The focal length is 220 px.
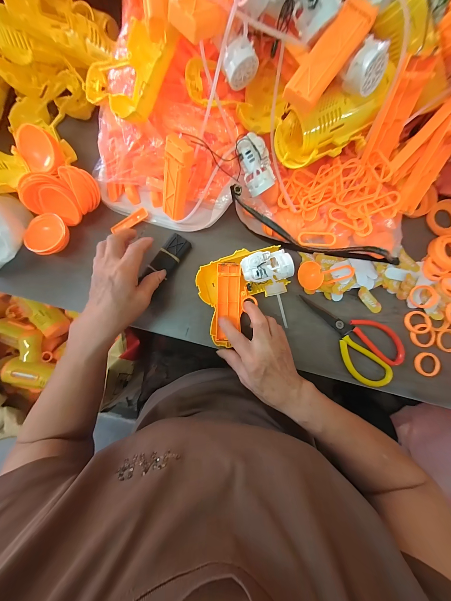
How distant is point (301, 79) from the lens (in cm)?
21.7

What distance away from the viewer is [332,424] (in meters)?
0.277

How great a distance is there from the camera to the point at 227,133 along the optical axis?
0.281 metres

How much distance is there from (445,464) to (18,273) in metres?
0.822

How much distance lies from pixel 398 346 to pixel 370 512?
230 millimetres

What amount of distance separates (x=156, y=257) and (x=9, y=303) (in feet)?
1.726

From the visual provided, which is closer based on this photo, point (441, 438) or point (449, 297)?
point (449, 297)

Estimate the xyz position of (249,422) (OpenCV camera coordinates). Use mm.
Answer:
(34, 173, 315)

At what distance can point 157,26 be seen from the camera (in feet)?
0.718

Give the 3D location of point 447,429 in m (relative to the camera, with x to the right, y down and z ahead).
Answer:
(0.483, 0.280, 0.485)

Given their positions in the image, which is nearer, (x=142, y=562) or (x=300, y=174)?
(x=142, y=562)

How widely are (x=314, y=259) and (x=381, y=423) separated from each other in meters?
0.506

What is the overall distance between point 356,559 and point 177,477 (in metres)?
0.147

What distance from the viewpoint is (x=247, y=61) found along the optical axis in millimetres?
230

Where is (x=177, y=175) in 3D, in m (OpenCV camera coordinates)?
(-0.060, -0.157, 0.279)

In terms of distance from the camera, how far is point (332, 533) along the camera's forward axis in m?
0.175

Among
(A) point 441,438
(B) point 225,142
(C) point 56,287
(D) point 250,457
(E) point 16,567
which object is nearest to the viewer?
(E) point 16,567

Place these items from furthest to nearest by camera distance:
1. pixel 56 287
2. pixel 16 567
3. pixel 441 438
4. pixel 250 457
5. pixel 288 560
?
pixel 441 438, pixel 56 287, pixel 250 457, pixel 288 560, pixel 16 567

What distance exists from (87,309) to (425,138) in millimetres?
448

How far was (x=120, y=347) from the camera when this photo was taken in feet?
1.513

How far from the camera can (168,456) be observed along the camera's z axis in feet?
0.686

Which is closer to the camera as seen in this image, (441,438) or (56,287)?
(56,287)

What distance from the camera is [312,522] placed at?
0.585ft
